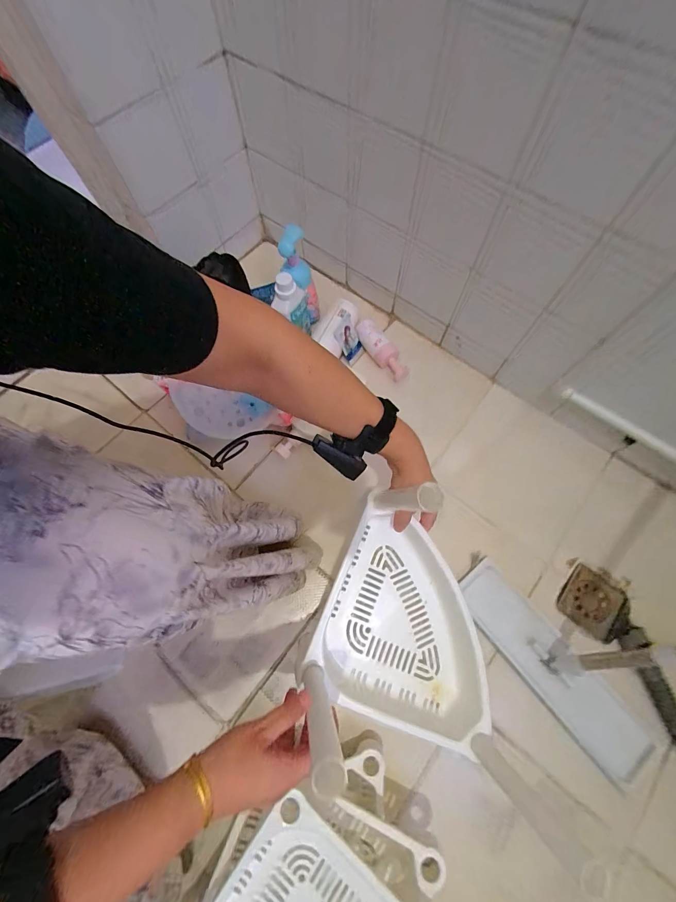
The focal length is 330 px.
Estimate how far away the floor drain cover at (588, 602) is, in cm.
64.8
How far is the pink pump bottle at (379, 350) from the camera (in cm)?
80.2
